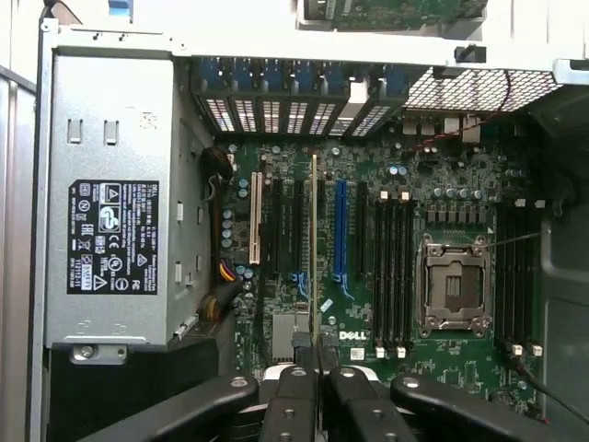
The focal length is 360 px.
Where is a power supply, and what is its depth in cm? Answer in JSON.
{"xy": [111, 239], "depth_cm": 20.3}
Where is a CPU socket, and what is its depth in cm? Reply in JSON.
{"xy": [451, 286], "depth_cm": 35.9}
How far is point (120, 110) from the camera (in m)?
0.204
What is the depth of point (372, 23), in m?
0.348
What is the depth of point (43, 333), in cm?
19.8
